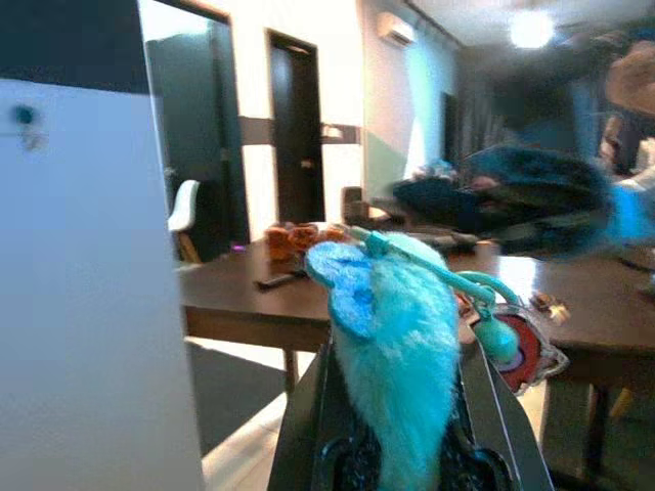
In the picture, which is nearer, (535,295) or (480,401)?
(480,401)

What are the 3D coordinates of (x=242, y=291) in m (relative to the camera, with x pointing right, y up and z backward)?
(-0.180, -0.093, -0.834)

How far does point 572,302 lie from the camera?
0.733m

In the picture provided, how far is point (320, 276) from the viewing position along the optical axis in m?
0.082

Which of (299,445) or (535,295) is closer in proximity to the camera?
(299,445)

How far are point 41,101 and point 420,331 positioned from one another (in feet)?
1.682

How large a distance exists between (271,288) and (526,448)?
77.9 cm

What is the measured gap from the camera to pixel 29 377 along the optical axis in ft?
1.433

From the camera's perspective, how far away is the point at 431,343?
0.070 m

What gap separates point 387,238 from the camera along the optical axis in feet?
0.291

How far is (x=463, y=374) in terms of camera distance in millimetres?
75

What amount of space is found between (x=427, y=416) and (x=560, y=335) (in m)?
0.642

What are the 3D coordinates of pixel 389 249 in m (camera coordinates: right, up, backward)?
(0.012, -0.001, -0.087)

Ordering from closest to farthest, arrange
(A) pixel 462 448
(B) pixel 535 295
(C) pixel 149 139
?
(A) pixel 462 448
(C) pixel 149 139
(B) pixel 535 295

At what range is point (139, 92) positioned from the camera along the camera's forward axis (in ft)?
1.744

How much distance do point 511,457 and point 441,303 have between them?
0.088ft

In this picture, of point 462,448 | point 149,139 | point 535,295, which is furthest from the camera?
point 535,295

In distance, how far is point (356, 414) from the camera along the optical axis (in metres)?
0.068

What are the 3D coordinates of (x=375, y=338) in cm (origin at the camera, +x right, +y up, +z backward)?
(0.7, -1.6, -7.1)

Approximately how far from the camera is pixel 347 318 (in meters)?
0.073

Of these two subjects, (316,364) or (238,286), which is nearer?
(316,364)

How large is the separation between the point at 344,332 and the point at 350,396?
1.1 cm

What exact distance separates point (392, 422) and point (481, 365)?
0.89 inches
